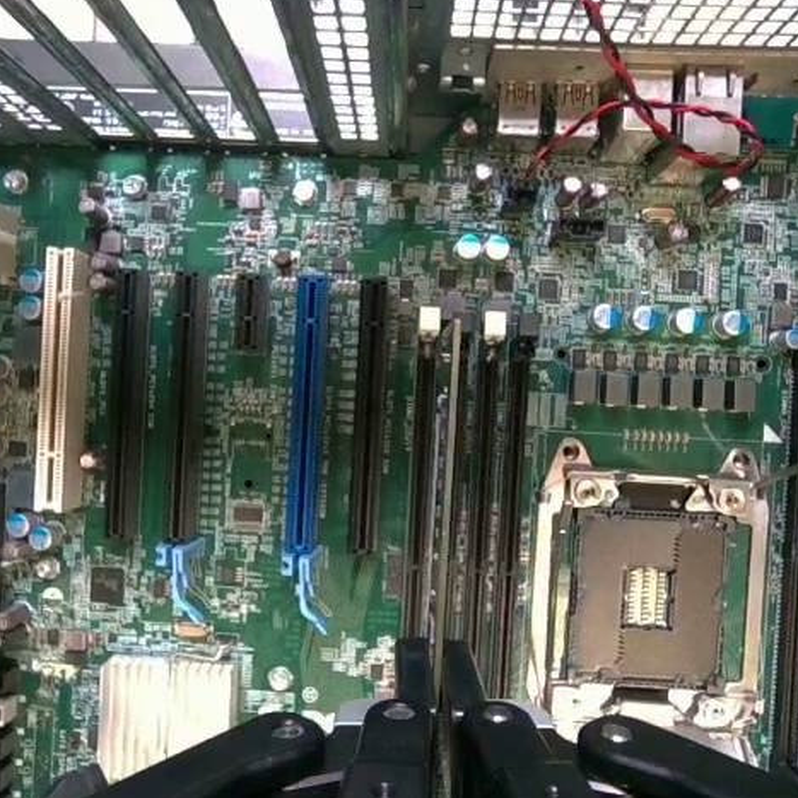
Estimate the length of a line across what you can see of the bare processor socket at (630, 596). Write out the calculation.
Physical size: about 7.8 cm
Endpoints: (533, 589), (765, 606)
Size in pixels = sqrt((765 - 533)^2 + (606 - 589)^2) = 233 px
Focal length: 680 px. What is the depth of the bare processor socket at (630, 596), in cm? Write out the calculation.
Depth = focal length * physical size / size in pixels = 680 * 7.8 / 233 = 22.8 cm
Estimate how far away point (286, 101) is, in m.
0.193
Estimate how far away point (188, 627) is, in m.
0.228
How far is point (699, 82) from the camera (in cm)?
19.3
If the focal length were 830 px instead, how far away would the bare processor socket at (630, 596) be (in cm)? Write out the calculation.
Depth = focal length * physical size / size in pixels = 830 * 7.8 / 233 = 27.8 cm
